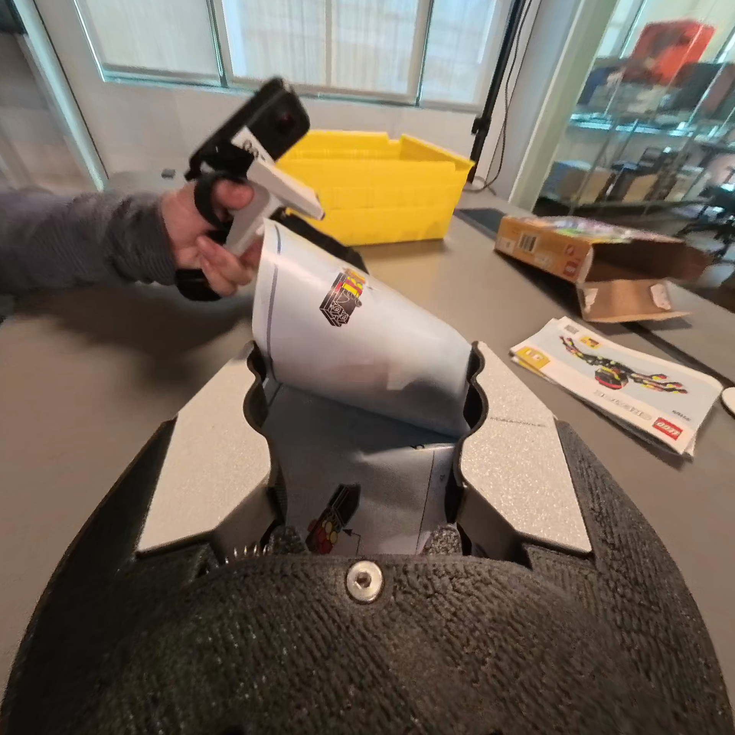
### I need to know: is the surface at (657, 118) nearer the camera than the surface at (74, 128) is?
no

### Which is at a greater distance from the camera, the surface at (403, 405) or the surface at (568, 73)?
the surface at (568, 73)

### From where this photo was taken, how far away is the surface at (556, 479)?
~0.07 m

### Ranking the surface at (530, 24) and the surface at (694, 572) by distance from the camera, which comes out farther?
the surface at (530, 24)

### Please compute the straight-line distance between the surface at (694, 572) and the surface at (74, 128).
~2.98 m

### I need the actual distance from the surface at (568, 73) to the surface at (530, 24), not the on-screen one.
~0.49 m

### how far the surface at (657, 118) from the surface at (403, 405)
~4.51 m

